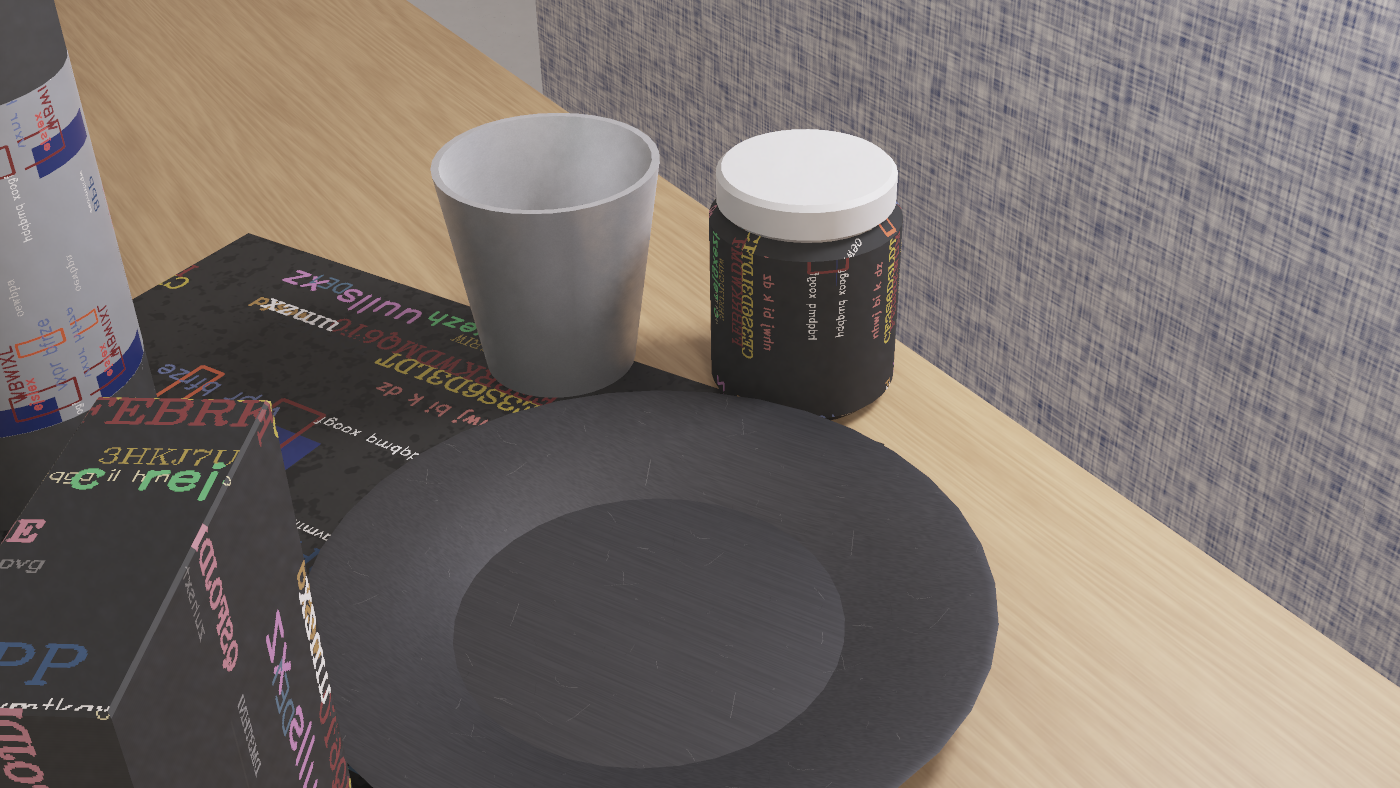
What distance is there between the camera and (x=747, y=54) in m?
1.194

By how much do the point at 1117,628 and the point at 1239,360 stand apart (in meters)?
0.412

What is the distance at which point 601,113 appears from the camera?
4.707 ft

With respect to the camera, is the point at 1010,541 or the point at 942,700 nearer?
the point at 942,700

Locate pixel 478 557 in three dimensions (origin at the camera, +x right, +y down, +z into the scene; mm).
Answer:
(-75, 56, 532)

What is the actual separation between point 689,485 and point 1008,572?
4.58 inches

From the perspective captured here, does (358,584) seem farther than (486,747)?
Yes

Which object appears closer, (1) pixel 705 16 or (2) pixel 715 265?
(2) pixel 715 265

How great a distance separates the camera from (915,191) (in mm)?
1072

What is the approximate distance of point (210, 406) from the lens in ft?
1.075

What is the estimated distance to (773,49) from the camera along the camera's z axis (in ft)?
3.812

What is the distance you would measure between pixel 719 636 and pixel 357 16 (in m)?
0.606

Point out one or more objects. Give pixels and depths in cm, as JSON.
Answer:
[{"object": "jar", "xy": [805, 271], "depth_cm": 55.8}]

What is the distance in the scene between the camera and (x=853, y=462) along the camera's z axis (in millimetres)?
555

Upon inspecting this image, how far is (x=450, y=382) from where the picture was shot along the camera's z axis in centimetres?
63.0

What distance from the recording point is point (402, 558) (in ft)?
1.712

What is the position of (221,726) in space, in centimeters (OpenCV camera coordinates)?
(-9.3, 6.5, 30.5)

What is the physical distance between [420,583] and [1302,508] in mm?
553
